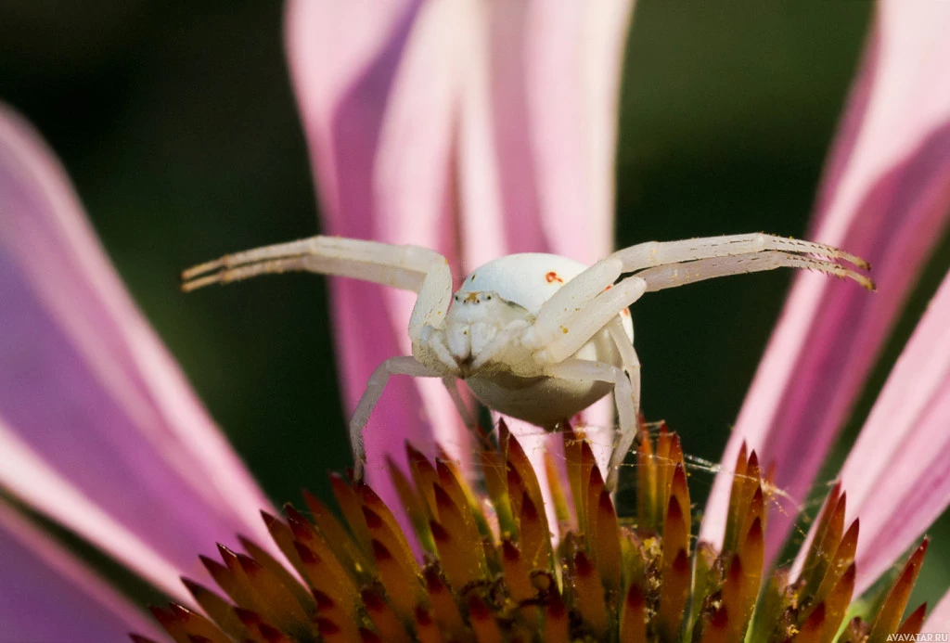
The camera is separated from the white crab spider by 57 mm.
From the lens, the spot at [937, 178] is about 73 mm away.
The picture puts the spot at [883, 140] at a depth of 76 mm.
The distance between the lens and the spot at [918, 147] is 74 mm.
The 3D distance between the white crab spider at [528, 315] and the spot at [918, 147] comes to 27 mm.
